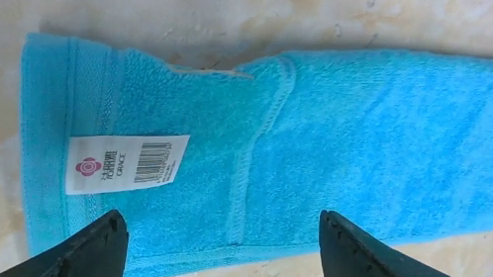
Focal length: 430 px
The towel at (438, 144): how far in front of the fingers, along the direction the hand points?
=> 9.7 centimetres
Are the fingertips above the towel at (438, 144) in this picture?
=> No
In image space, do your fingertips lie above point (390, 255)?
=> Yes
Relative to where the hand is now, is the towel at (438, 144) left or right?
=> Right
